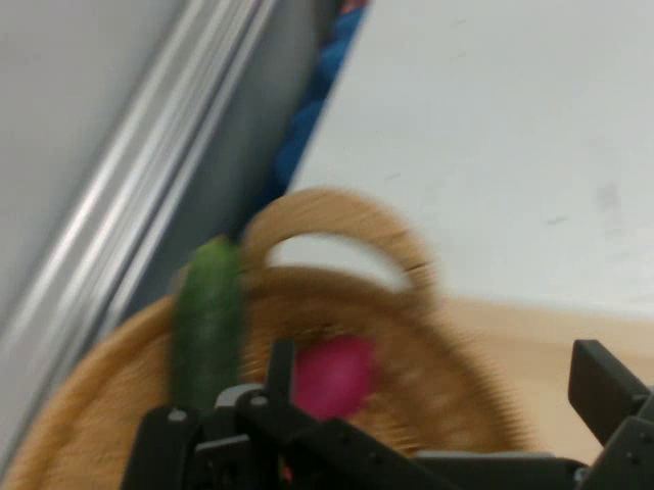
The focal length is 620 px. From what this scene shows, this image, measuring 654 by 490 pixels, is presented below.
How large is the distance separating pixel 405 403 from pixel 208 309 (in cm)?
12.6

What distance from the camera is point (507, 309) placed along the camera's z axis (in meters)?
0.39

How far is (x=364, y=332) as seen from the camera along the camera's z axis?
0.34 metres

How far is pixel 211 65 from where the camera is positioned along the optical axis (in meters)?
0.60

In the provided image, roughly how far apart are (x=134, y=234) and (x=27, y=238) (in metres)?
0.08

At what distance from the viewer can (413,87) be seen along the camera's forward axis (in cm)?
48.6

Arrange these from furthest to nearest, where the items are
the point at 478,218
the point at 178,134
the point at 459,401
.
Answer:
the point at 178,134, the point at 478,218, the point at 459,401

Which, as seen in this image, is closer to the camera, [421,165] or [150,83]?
[421,165]

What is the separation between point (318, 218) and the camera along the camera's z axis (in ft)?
0.96

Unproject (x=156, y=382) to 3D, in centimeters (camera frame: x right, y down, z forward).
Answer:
(-9.7, 7.8, 35.2)

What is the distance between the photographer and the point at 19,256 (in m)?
0.50

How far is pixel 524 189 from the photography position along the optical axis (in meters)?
0.43

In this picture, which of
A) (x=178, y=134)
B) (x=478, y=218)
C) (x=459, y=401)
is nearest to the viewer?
(x=459, y=401)

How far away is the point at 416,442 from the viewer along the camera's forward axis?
0.34 metres

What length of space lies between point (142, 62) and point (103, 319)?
0.25m

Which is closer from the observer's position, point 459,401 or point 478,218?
point 459,401

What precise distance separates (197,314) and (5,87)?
29.0cm

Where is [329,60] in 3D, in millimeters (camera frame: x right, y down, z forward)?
(2, -225, 758)

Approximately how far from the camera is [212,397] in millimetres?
291

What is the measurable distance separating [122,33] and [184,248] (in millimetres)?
231

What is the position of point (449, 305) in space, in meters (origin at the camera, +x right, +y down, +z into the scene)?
(0.077, 0.039, 0.394)

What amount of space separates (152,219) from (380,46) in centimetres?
25.0

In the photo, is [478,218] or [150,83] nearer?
[478,218]
